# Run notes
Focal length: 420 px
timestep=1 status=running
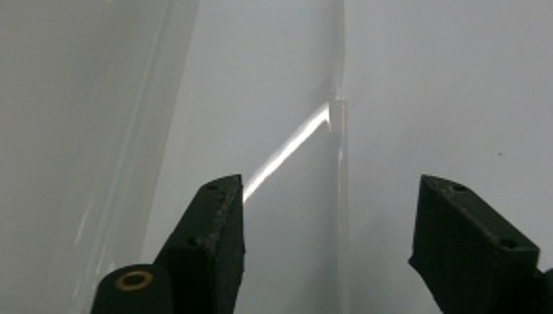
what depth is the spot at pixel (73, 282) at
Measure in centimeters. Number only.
14.6
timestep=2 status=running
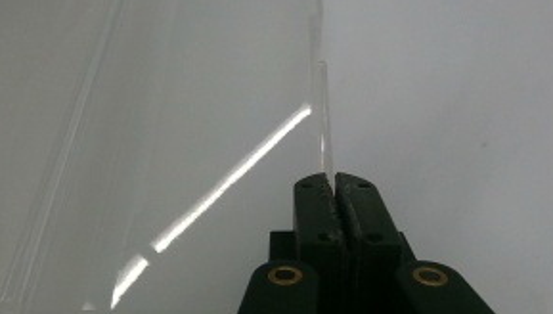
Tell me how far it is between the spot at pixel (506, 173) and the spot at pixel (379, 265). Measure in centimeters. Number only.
9.1
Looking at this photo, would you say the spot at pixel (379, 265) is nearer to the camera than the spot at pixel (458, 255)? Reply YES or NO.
YES.
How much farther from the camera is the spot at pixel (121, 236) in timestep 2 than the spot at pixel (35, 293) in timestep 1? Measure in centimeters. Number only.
2.2
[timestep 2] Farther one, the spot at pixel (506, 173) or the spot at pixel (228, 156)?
spot at pixel (228, 156)
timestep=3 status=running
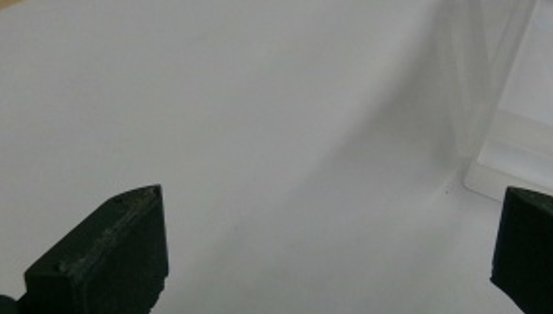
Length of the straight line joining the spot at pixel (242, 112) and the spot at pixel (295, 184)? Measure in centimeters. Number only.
6.4
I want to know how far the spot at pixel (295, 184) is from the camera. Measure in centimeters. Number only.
21.5
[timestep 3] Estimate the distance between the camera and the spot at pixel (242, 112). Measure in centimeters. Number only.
25.2
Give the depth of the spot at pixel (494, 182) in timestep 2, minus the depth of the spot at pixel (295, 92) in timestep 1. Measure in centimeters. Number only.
-3.8
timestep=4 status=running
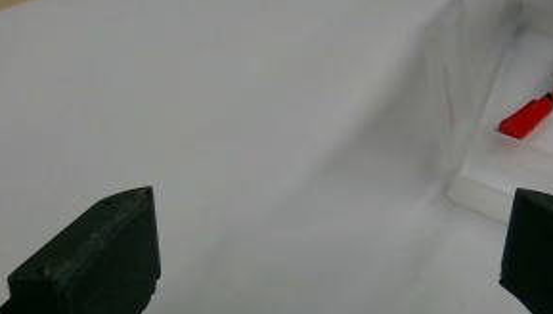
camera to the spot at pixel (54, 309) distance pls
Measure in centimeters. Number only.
6.0
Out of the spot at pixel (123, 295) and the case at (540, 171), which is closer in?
spot at pixel (123, 295)
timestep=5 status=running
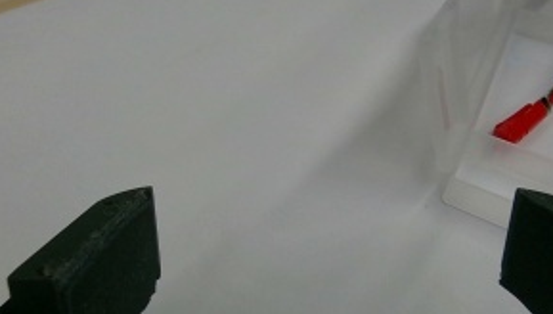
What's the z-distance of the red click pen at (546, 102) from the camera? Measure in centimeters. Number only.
26.3
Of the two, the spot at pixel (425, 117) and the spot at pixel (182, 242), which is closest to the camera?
spot at pixel (182, 242)
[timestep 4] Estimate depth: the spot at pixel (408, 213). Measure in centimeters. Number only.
21.0
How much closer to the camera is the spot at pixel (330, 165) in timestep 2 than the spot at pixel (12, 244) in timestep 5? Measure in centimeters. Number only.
4.2
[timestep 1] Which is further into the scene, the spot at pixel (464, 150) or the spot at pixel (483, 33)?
spot at pixel (483, 33)
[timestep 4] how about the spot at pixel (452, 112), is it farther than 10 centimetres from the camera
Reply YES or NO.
YES.
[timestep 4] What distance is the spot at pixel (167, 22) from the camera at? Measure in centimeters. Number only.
34.1
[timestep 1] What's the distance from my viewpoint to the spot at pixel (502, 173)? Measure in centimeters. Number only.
14.5
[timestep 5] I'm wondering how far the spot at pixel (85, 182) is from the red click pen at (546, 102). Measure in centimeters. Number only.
28.5
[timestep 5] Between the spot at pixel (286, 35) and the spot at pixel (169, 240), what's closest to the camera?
spot at pixel (169, 240)
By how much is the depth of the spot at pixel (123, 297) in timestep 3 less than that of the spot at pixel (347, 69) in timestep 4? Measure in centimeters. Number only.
22.0
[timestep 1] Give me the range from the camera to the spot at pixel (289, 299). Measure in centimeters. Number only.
13.2
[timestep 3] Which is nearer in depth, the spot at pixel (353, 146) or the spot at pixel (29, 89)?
spot at pixel (353, 146)
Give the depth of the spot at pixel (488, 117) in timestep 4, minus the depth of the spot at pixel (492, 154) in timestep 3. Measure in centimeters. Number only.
4.2
